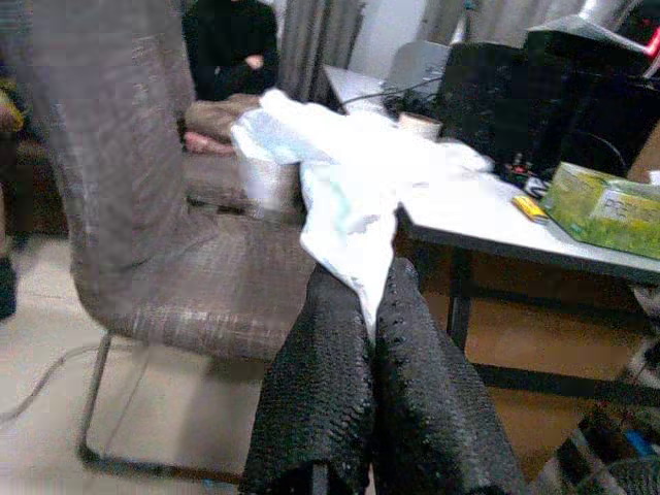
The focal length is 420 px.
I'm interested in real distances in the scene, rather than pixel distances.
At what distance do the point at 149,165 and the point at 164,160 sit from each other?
0.072 metres

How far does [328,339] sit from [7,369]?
1191 millimetres

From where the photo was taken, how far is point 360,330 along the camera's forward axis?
67 mm

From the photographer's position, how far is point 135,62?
72.0cm

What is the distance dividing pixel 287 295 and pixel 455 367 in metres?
0.707

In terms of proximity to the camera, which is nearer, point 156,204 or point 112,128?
point 112,128

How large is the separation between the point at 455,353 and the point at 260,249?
83.6 centimetres

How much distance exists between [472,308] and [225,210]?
0.707 meters

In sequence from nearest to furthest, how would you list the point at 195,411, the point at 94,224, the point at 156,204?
the point at 94,224
the point at 156,204
the point at 195,411

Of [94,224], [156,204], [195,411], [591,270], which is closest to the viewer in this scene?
[591,270]

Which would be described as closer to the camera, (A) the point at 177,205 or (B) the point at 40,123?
(B) the point at 40,123

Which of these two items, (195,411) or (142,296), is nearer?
(142,296)

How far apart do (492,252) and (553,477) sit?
940 mm

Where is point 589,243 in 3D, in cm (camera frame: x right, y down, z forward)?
(31.4, 0.2, 50.7)

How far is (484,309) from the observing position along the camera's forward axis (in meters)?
0.705

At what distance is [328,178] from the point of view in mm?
101

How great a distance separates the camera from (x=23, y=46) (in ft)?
1.550

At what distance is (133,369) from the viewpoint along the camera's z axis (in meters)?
1.035

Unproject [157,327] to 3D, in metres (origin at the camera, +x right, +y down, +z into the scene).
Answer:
(-0.270, 0.131, 0.638)

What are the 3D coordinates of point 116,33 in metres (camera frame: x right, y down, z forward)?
(-0.348, -0.336, 0.664)

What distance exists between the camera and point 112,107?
0.629 m

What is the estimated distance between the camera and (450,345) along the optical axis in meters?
0.066

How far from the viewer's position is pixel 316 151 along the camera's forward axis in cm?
11.6
